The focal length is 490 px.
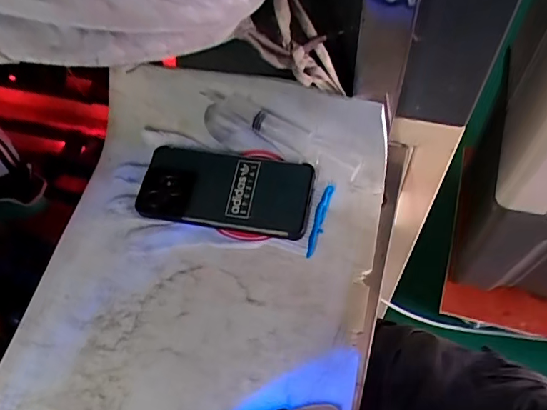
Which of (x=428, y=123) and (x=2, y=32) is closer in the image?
(x=2, y=32)

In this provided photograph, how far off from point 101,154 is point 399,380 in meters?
0.414

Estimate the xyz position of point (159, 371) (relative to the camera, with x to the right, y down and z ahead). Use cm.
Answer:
(-9.6, 14.0, 41.1)

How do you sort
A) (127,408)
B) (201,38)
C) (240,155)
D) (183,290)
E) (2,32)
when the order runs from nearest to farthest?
1. (2,32)
2. (201,38)
3. (127,408)
4. (183,290)
5. (240,155)

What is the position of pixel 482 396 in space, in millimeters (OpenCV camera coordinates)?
(222, 203, 518)

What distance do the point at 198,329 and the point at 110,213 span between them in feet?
0.484

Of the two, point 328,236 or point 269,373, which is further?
point 328,236

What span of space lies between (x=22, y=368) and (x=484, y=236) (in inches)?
28.98

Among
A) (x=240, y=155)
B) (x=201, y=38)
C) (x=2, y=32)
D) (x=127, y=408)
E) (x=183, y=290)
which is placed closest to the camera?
(x=2, y=32)

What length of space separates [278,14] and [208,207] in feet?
0.646

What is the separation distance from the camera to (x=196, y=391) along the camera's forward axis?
403 millimetres

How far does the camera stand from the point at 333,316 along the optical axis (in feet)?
1.389

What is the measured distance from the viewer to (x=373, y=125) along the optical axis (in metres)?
0.434

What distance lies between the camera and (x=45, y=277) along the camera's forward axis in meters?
0.446

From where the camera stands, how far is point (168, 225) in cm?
46.6

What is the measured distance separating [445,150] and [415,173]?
0.164 ft

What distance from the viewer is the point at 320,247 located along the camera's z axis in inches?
17.87

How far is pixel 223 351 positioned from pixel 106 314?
112 mm

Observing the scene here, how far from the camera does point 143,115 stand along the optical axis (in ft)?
1.700

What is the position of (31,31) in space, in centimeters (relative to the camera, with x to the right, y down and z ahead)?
(-10.4, -7.5, 20.9)

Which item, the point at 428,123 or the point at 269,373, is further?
the point at 428,123

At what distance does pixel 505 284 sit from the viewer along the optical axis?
1.001 metres

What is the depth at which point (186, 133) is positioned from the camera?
0.508 m
